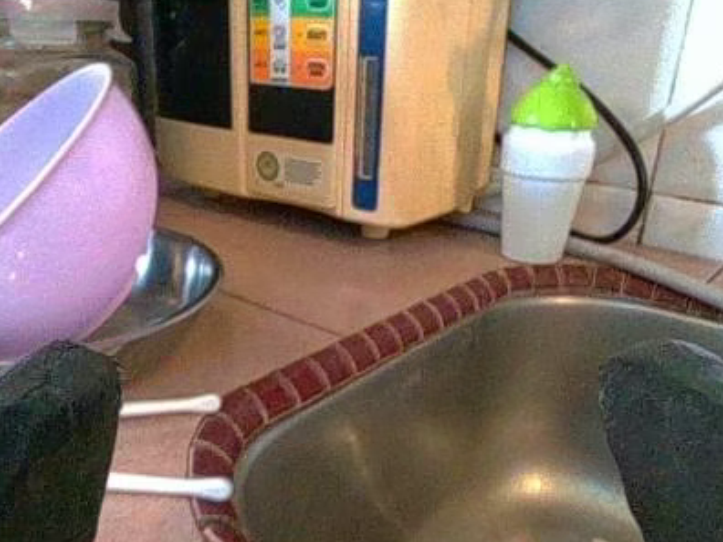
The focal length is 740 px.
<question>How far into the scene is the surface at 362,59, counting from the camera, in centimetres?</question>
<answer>42.2 cm</answer>
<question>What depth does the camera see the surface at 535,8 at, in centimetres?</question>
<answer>52.5 cm</answer>
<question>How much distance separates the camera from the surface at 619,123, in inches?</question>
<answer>19.3 in</answer>
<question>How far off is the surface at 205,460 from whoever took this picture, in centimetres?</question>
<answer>23.8 cm</answer>
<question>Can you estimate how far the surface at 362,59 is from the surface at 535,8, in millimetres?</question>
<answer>168 mm</answer>
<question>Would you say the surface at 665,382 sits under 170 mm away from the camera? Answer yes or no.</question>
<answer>yes</answer>
